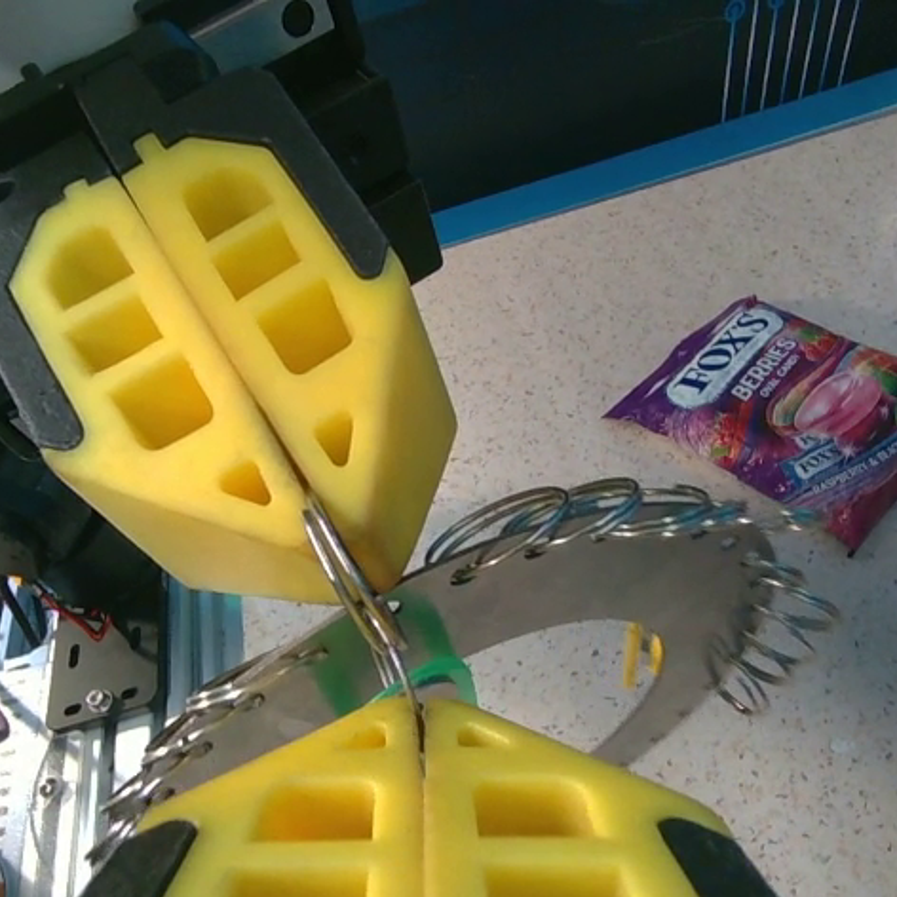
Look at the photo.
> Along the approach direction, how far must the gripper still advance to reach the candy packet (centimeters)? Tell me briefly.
About 31.4 centimeters along the axis.
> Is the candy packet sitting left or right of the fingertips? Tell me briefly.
I'd say right.
